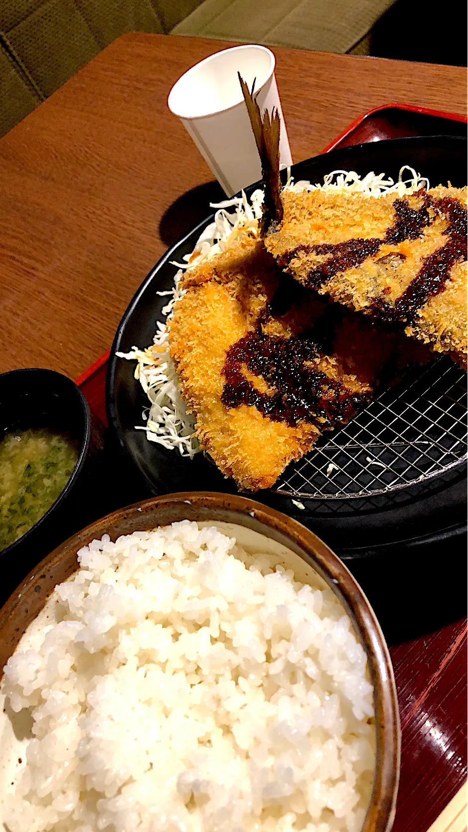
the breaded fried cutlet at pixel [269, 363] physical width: 3.7 inches
